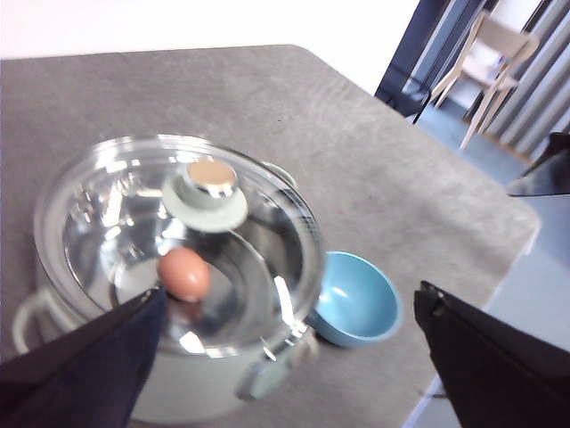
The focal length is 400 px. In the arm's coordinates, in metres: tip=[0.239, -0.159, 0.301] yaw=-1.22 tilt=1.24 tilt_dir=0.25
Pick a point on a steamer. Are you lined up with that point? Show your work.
Steamer: pixel (206, 392)
Where the gripper would land, going straight down: below the image
Error right in the image ≈ -0.009 m
Error up in the image ≈ 0.064 m
Image right, in the arm's axes = (cos(yaw), sin(yaw)) = (cos(-1.22), sin(-1.22)) = (0.344, -0.939)
Image up, in the arm's axes = (-sin(yaw), cos(yaw)) = (0.939, 0.344)
Move = error right × image right + error up × image up = -0.009 × (0.344, -0.939) + 0.064 × (0.939, 0.344) = (0.057, 0.030) m
Goal = tip + move = (0.239, -0.159) + (0.057, 0.030) = (0.296, -0.129) m
Length of the move = √(0.057² + 0.030²) = 0.064 m
Lined up (within 0.02 m)? 0.064 ≥ 0.02, so no
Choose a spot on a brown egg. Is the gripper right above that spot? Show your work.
Brown egg: pixel (184, 274)
Where the gripper would land, going straight down: below the image
Error right in the image ≈ -0.046 m
Error up in the image ≈ 0.169 m
Image right, in the arm's axes = (cos(yaw), sin(yaw)) = (cos(-1.22), sin(-1.22)) = (0.344, -0.939)
Image up, in the arm's axes = (-sin(yaw), cos(yaw)) = (0.939, 0.344)
Move = error right × image right + error up × image up = -0.046 × (0.344, -0.939) + 0.169 × (0.939, 0.344) = (0.143, 0.101) m
Goal = tip + move = (0.239, -0.159) + (0.143, 0.101) = (0.382, -0.058) m
Length of the move = √(0.143² + 0.101²) = 0.175 m
Lined up (within 0.02 m)? 0.175 ≥ 0.02, so no
